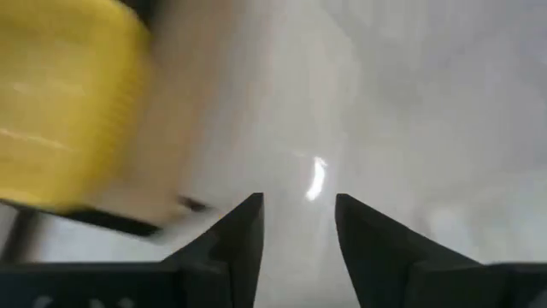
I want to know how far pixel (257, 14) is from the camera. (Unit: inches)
Close to 15.4 in.
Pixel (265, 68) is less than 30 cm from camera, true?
no
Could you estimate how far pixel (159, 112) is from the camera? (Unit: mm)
Roughly 369 mm.
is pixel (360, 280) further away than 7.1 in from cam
no
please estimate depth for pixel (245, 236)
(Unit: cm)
Looks like 7.0 cm.
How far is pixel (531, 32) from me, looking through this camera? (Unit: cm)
That's 40.7 cm.
